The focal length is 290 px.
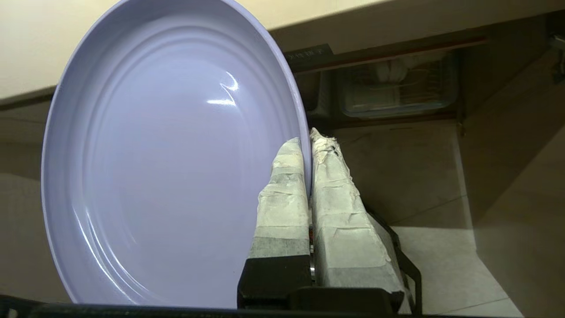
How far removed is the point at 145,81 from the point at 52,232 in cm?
11.6

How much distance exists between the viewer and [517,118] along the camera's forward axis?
0.41 m

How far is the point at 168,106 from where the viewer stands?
6.94 inches

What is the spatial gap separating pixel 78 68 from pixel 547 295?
0.62 metres

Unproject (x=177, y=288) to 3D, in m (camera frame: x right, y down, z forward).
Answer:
(-0.062, 0.075, 0.167)

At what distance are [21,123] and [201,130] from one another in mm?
584

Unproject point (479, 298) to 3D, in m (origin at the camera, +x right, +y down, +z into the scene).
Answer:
(0.633, 0.447, 0.921)

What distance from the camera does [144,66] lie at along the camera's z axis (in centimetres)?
18.0

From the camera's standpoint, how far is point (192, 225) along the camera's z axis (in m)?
0.17

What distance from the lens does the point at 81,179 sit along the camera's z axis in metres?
0.20

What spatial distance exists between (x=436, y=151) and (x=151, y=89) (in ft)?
3.27

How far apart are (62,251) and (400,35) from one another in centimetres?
29.3

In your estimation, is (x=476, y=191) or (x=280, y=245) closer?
(x=280, y=245)

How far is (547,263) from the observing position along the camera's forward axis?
39.2 centimetres

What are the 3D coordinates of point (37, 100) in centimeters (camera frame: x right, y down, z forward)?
(-33.0, -8.0, 38.5)

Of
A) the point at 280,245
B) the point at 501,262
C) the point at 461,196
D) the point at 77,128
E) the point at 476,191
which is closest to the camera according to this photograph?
the point at 280,245

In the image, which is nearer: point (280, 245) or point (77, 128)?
point (280, 245)

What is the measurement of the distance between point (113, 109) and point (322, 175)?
15.9cm

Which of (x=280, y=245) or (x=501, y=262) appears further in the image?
(x=501, y=262)

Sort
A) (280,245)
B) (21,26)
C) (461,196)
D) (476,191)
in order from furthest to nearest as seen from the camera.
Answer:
1. (461,196)
2. (476,191)
3. (21,26)
4. (280,245)

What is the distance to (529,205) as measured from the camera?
41.9cm

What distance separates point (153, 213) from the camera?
18.0 cm

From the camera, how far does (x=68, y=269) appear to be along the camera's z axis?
181 mm
